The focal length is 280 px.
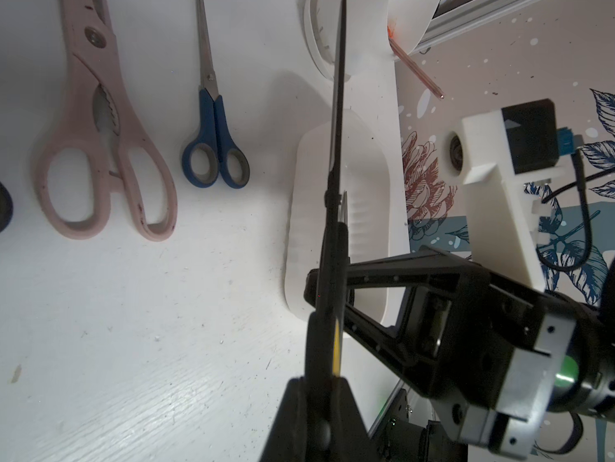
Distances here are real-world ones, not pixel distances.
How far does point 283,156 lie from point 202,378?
0.733 ft

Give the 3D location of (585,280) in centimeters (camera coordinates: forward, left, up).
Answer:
(55.0, -57.6, -9.5)

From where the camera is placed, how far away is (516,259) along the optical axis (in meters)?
0.126

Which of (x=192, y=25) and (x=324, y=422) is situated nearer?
(x=324, y=422)

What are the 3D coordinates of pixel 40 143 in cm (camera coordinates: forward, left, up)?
(16.2, 15.0, 4.6)

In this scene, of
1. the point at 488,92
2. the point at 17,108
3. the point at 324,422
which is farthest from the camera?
the point at 488,92

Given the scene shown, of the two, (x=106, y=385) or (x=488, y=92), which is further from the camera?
(x=488, y=92)

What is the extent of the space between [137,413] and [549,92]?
0.812 meters

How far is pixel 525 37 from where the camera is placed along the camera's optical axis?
0.567 metres

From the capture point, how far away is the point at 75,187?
17.3 centimetres

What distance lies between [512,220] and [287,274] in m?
0.225

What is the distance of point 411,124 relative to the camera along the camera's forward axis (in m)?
0.727

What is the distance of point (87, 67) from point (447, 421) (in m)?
0.268

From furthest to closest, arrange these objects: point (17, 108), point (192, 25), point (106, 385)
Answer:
point (192, 25) → point (106, 385) → point (17, 108)

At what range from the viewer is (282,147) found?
0.324 meters

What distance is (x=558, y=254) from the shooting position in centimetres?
57.6

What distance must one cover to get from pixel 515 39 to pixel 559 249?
1.423 ft

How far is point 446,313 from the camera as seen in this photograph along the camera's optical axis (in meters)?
0.130

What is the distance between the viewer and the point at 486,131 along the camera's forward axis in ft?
0.398

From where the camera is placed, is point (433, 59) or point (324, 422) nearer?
point (324, 422)

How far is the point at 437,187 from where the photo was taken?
2.315 ft

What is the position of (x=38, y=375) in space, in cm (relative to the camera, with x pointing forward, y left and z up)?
(15.7, 14.6, -7.4)

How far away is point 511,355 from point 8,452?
0.794 ft
